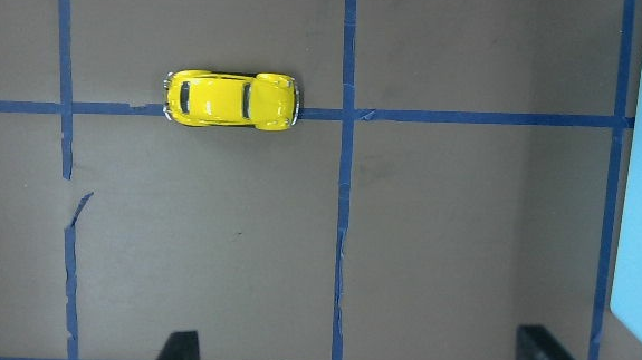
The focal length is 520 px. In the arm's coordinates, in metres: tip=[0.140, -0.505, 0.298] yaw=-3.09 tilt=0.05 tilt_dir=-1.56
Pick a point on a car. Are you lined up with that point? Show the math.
Car: at (260, 101)
Going straight down, the gripper lands at: (330, 197)
Error right in the image ≈ -0.056 m
Error up in the image ≈ 0.084 m
Image right, in the arm's axes = (cos(yaw), sin(yaw)) = (cos(-3.09), sin(-3.09)) = (-0.999, -0.052)
Image up, in the arm's axes = (-sin(yaw), cos(yaw)) = (0.052, -0.999)
Move = error right × image right + error up × image up = -0.056 × (-0.999, -0.052) + 0.084 × (0.052, -0.999) = (0.060, -0.081) m
New position = tip + move = (0.140, -0.505) + (0.060, -0.081) = (0.200, -0.586) m
Distance to move = √(0.060² + (-0.081)²) = 0.101 m
Lined up (within 0.02 m)? 0.101 ≥ 0.02, so no
